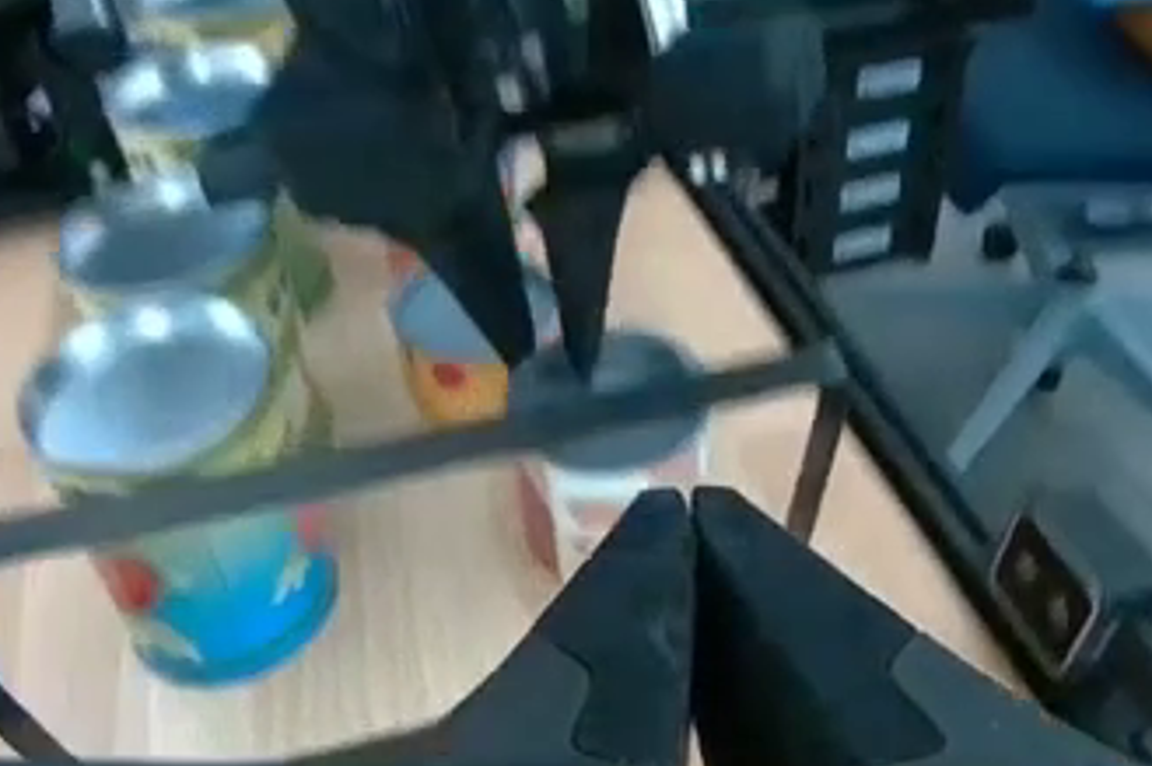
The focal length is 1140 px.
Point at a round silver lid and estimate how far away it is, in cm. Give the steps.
Location: (148, 389)
Endpoints: (23, 419), (267, 358)
Size in the image = sqrt((267 - 23)^2 + (419 - 358)^2) = 252 px
True size: about 6.4 cm
Depth = focal length * true size / size in the image = 1140 * 6.4 / 252 = 29.0 cm
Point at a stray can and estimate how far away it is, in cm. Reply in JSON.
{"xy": [208, 1], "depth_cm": 48.9}
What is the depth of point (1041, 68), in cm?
123.1
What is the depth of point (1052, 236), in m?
1.251
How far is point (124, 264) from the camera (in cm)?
34.5
